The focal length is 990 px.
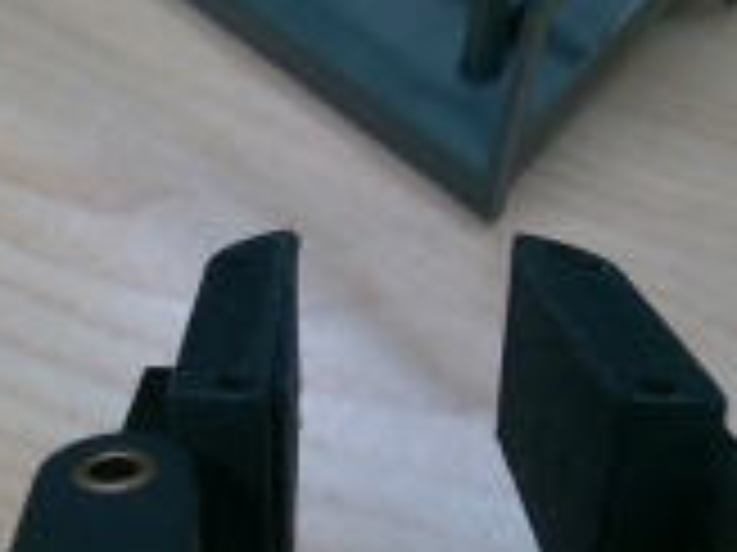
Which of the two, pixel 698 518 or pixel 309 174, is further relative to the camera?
pixel 309 174

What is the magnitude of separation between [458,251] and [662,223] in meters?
0.042

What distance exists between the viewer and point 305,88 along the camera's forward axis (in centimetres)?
22.1

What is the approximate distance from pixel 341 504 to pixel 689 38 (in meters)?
0.138

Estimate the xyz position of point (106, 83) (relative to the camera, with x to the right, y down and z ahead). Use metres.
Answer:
(-0.060, -0.044, 0.223)

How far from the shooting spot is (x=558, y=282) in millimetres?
93

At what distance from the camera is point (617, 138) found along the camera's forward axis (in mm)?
213

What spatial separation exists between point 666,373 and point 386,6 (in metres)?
0.150

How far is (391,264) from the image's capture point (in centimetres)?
19.4

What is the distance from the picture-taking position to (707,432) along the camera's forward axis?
0.074 meters

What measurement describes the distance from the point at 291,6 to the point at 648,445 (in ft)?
0.533

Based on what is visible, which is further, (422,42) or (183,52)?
(183,52)

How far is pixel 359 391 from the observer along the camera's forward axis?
17.8cm

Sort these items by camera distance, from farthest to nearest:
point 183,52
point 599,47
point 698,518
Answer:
point 183,52
point 599,47
point 698,518

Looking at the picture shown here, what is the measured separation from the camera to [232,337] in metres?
0.083

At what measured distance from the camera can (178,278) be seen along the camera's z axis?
192mm

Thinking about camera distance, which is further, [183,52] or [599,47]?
[183,52]

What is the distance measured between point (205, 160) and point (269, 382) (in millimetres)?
139

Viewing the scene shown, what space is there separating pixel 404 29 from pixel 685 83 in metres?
0.065

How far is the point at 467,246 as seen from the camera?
19.7cm

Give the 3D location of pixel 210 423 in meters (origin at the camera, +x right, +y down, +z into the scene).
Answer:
(-0.012, 0.011, 0.074)

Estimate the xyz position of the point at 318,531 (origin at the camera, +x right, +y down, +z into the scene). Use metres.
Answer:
(-0.008, 0.043, 0.164)

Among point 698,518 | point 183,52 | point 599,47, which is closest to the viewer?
point 698,518
